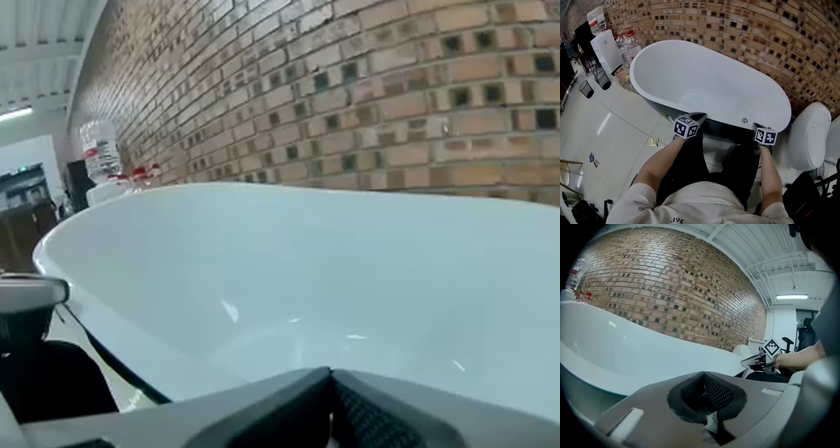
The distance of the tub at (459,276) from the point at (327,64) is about 640 mm.
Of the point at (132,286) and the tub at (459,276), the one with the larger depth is the point at (132,286).
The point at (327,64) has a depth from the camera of 613 mm.
